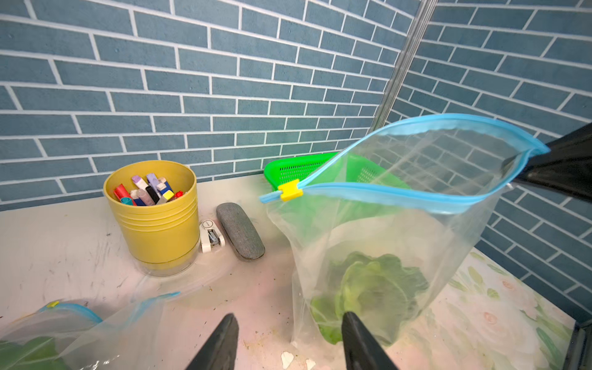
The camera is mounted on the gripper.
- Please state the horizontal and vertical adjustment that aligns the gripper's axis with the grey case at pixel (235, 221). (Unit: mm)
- Left 114 mm and down 152 mm
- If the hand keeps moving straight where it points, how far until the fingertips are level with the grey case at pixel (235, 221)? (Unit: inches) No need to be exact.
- 12 in
